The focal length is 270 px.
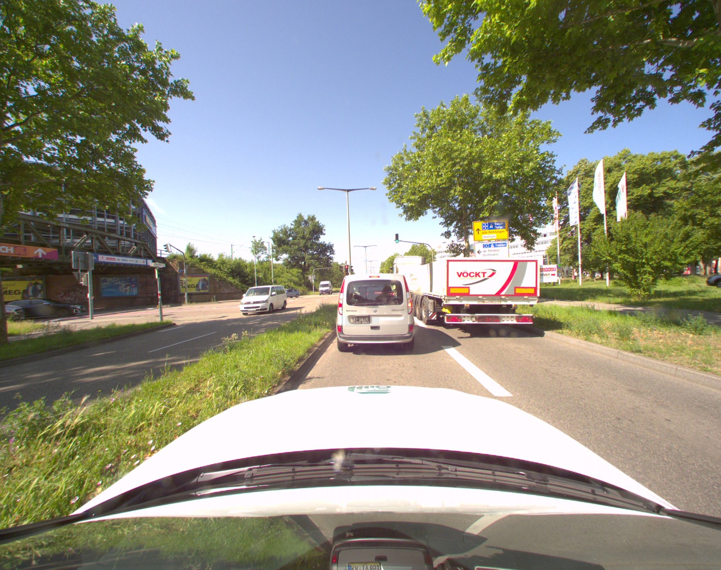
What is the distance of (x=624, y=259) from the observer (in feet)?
51.0

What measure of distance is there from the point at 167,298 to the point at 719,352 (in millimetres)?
47373

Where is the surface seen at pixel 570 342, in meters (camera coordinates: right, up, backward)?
(5.04, -1.43, -6.63)

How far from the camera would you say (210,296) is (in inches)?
1600

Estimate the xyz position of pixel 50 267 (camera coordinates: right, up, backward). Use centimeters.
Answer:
(-3460, 173, -2965)

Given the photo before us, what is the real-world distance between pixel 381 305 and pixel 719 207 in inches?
891

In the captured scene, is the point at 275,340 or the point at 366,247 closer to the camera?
the point at 275,340

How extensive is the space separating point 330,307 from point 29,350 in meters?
10.5

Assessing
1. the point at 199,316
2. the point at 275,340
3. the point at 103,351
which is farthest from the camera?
the point at 199,316

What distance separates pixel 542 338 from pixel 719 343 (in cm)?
290

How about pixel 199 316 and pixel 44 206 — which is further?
pixel 199 316

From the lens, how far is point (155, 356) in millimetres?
6781

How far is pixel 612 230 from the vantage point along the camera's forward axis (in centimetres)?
1509

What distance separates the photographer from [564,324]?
7690 millimetres

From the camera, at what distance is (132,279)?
3571cm

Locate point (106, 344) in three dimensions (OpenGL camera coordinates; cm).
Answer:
(-889, -208, -927)

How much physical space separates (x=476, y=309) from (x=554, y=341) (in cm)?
300

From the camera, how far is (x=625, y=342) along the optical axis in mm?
5672

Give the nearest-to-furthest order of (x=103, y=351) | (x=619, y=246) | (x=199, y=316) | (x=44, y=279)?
(x=103, y=351), (x=619, y=246), (x=199, y=316), (x=44, y=279)

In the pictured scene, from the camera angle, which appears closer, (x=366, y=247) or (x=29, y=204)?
(x=29, y=204)

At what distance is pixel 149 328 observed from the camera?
39.7 ft

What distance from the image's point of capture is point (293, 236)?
74743mm

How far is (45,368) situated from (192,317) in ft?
42.4
